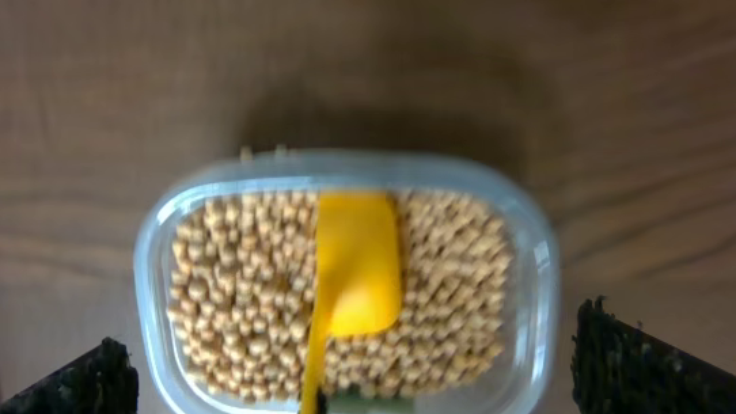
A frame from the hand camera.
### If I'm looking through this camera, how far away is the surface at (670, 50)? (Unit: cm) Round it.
Roughly 21 centimeters.

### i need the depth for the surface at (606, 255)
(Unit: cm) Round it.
Looks like 24 centimeters.

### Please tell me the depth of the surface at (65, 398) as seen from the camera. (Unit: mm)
Roughly 69 millimeters.

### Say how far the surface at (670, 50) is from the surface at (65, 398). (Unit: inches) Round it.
Best guess: 10 inches.

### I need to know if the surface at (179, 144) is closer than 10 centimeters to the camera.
no

